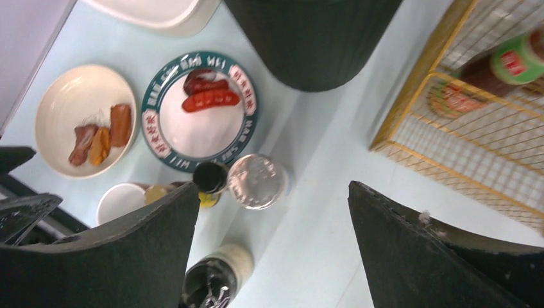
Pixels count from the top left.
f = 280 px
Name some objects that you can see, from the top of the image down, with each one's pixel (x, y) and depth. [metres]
- black bin: [309, 45]; 0.265 m
- brown bottle: [500, 70]; 0.244 m
- red sausage: [195, 86]; 0.439 m
- beige plate: [85, 94]; 0.496 m
- red sausage: [220, 97]; 0.428 m
- brown food piece: [120, 114]; 0.463 m
- brown food piece: [85, 135]; 0.478 m
- green rimmed plate: [181, 140]; 0.457 m
- brown food piece: [101, 145]; 0.465 m
- gold wire rack: [493, 154]; 0.381 m
- white cup: [122, 199]; 0.384 m

